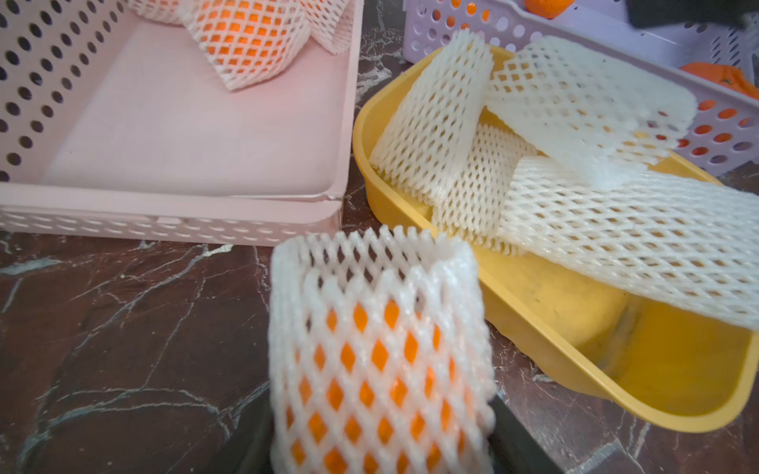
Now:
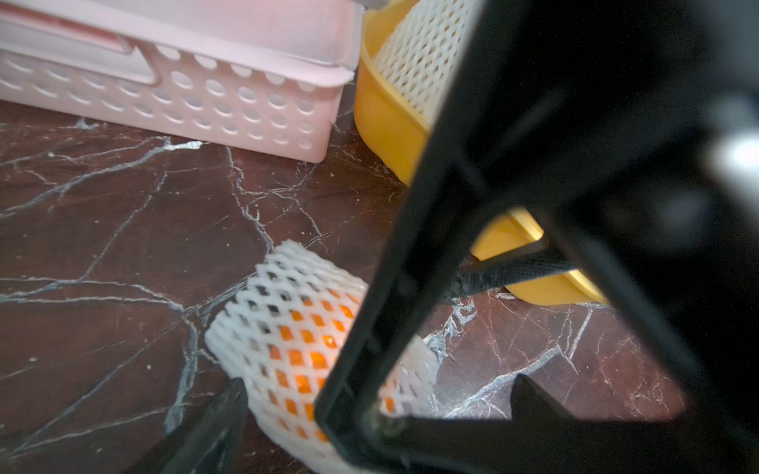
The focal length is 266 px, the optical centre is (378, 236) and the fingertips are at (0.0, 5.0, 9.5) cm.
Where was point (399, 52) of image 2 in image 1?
[392, 144]
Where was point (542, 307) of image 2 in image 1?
[587, 395]
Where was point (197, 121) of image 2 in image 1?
[223, 236]
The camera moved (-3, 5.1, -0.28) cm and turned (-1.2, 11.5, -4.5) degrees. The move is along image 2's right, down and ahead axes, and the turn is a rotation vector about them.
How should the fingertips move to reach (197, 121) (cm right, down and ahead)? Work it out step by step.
Same point in image 1: (223, 236)
Lens distortion: small, but non-square pixels can throw off triangulation
Depth by eye ≈ 15.8 cm
Right of the camera ≈ -10.8 cm
Down from the camera ≈ -6.4 cm
From the fingertips = (right, down, depth) - fingertips = (-10.8, -6.4, 15.8) - (0.0, 5.0, 9.5) = (-10.8, -11.4, 6.3) cm
If I closed now, would that point be between the fingertips? no
